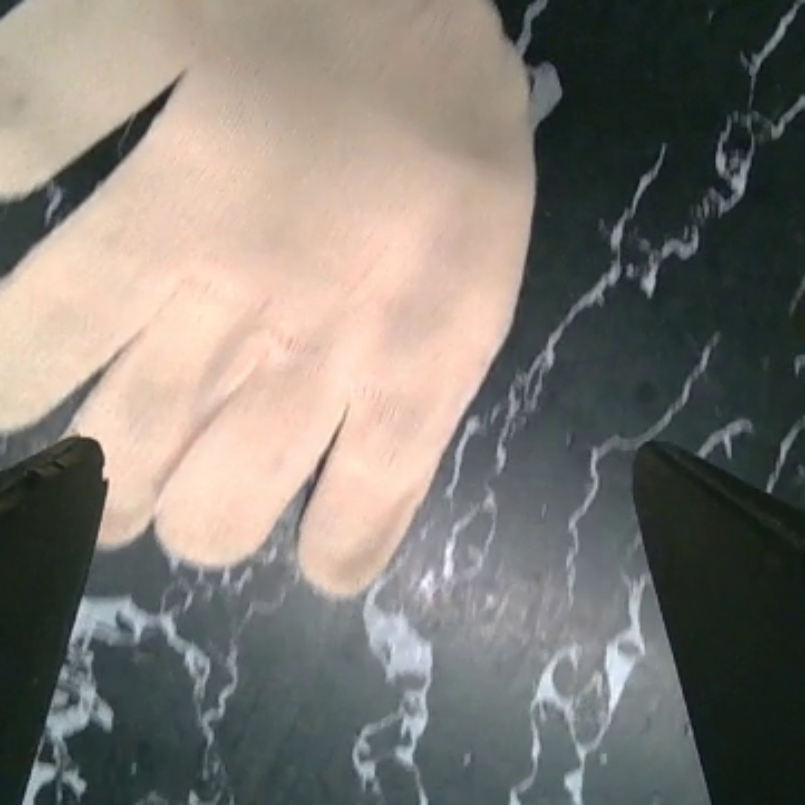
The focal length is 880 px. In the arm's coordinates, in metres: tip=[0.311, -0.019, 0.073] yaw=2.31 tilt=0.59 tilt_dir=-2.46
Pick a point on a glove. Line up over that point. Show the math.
Glove: at (286, 286)
Where the gripper would land: (360, 358)
Gap right in the picture ≈ -0.016 m
Gap up in the picture ≈ 0.018 m
Picture right, in the arm's axes = (cos(yaw), sin(yaw)) = (cos(2.31), sin(2.31)) = (-0.674, 0.739)
Picture up, in the arm's axes = (-sin(yaw), cos(yaw)) = (-0.739, -0.674)
Move = gap right * picture right + gap up * picture up = -0.016 * (-0.674, 0.739) + 0.018 * (-0.739, -0.674) = (-0.003, -0.024) m
New position = tip + move = (0.311, -0.019) + (-0.003, -0.024) = (0.308, -0.043) m
Distance to move = sqrt((-0.003)^2 + (-0.024)^2) = 0.024 m
Lined up before the move (within 0.02 m)? 0.024 >= 0.02, so no
